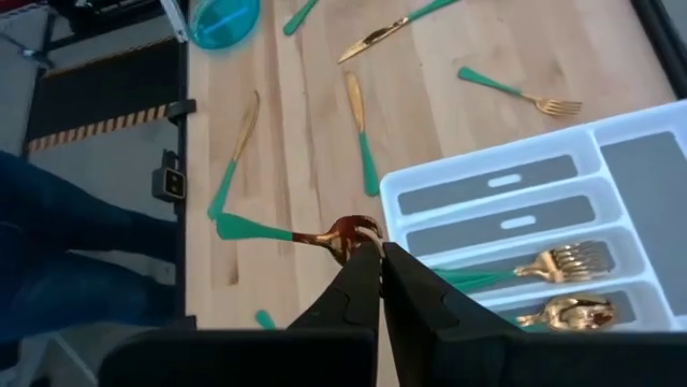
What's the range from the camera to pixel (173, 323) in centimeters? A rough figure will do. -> 53 cm.
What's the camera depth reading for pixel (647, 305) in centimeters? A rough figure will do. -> 37 cm.
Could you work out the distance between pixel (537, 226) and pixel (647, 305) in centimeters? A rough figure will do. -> 13 cm.
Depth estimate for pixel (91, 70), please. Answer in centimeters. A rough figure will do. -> 190 cm.
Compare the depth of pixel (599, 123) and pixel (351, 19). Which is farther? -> Pixel (351, 19).
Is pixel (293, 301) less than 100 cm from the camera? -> Yes.
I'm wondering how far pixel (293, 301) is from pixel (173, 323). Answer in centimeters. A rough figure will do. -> 20 cm.
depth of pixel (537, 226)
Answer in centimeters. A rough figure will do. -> 44 cm.
